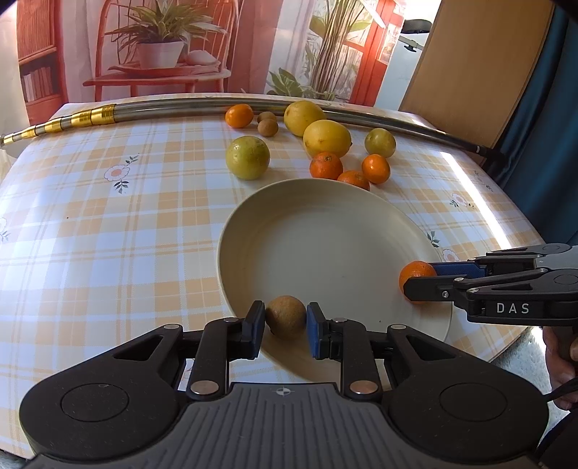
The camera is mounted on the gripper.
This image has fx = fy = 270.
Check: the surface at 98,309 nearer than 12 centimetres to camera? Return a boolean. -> false
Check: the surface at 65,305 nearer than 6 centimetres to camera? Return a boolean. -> false
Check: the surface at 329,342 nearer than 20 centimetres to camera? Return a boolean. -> true
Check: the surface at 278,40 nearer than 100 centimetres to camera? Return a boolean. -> true
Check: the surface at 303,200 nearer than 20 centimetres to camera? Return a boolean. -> false
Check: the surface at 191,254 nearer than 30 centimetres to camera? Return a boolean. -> true
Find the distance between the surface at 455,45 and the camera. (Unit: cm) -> 47.7 centimetres
